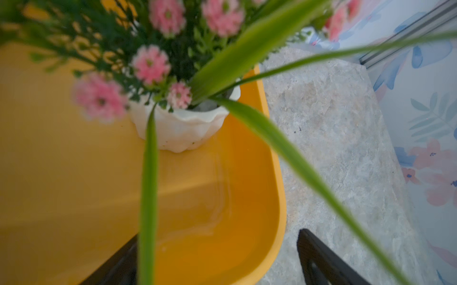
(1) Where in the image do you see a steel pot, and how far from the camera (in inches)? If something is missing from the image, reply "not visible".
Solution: not visible
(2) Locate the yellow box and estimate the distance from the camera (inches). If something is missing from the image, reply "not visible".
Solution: x=62, y=185, 5 inches
